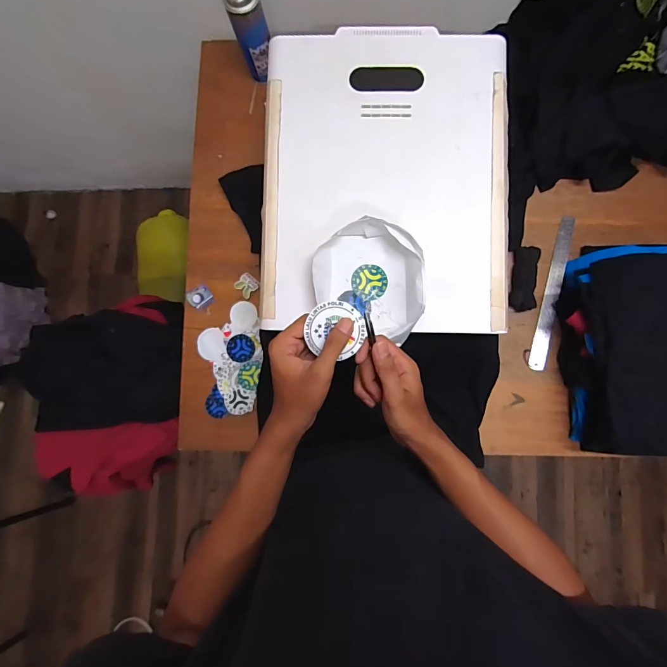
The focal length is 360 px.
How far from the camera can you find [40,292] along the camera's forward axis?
1.65m

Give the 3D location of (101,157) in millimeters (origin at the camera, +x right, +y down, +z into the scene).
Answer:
(-1073, -824, 1718)

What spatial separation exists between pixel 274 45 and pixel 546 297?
68.6 centimetres

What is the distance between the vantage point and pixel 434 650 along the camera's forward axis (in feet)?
1.17

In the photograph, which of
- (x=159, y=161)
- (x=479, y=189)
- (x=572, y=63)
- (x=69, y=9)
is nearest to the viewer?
(x=479, y=189)

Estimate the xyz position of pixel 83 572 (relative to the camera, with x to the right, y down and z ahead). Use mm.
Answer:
(-1016, 977, 1545)

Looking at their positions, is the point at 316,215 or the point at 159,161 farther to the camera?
the point at 159,161

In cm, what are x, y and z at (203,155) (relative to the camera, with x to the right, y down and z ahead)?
(-27.6, -38.4, 77.7)

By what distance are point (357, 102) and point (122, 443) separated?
3.022ft

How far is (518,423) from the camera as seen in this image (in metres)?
0.69

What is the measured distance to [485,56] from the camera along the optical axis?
56.7 centimetres

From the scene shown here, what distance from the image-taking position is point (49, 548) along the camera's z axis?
151.9cm

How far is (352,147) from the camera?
577 millimetres

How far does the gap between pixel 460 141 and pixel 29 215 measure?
6.373 feet

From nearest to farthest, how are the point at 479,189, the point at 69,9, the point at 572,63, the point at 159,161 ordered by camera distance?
the point at 479,189, the point at 572,63, the point at 69,9, the point at 159,161

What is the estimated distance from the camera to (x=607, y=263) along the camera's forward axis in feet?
2.00

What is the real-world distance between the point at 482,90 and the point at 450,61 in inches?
2.84

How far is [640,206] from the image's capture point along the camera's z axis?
69.3cm

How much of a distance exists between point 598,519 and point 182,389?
5.465 feet

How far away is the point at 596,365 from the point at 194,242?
0.80 meters

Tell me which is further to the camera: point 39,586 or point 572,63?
point 39,586

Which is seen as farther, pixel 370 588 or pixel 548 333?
pixel 548 333

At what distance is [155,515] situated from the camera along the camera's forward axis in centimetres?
149.8
